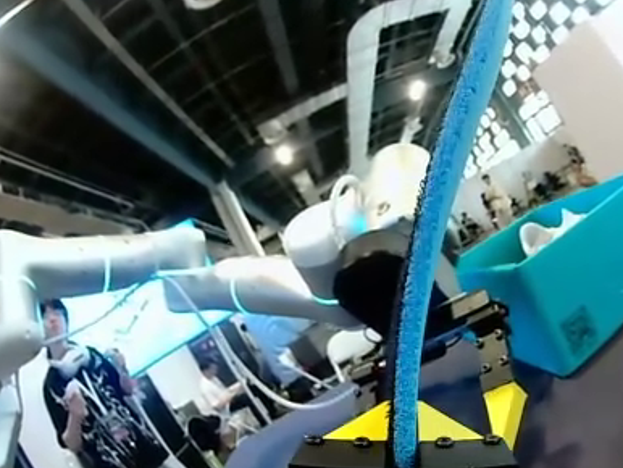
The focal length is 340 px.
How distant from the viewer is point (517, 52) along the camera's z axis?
5.238 m

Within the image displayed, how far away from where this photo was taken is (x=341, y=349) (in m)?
1.791

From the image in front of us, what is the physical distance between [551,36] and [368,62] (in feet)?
11.382

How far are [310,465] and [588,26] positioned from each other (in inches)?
247.34

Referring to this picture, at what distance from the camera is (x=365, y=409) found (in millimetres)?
232

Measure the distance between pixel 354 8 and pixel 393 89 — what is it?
2.637 metres

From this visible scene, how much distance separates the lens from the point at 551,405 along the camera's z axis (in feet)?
0.782

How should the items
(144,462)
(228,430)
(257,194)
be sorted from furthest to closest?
(257,194)
(228,430)
(144,462)

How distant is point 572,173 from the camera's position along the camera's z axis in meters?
5.066

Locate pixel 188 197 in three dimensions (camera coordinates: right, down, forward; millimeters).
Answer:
(-2835, -864, 7363)

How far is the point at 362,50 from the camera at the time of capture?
5.511m

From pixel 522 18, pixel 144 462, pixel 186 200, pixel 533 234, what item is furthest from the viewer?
pixel 186 200

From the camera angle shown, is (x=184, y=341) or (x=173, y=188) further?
(x=173, y=188)

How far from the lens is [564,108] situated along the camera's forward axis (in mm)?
4505

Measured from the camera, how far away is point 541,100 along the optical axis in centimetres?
523.5

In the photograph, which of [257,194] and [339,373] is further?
[257,194]

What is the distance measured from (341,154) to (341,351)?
22.579ft

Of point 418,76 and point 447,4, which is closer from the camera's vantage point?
point 447,4

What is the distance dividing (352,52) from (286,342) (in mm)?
4983

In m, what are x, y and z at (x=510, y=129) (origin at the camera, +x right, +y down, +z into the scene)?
(4.094, -2.407, 6.180)

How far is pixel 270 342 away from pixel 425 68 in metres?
6.573

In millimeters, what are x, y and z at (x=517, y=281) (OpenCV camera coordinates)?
(201, 44, 288)

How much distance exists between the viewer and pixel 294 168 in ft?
26.916
